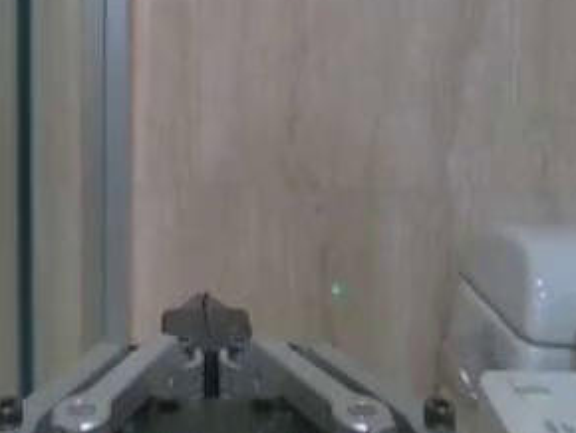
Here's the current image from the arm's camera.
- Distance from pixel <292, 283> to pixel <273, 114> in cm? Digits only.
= 14.7
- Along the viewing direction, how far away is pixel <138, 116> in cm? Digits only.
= 71.8
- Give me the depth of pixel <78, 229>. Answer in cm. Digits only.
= 66.5
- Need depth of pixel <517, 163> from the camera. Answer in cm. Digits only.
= 79.1
